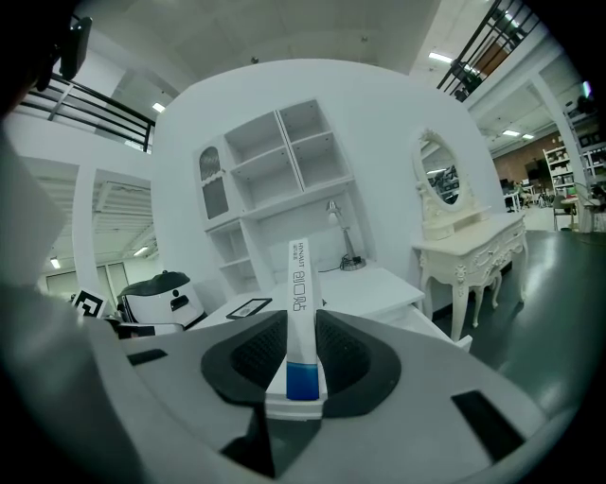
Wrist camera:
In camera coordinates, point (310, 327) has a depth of 0.102 m.
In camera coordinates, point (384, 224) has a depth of 0.919 m.
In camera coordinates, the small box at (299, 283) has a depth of 0.122 m.
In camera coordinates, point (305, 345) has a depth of 0.097 m.
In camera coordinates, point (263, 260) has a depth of 0.942 m.
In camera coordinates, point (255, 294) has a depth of 0.871 m.
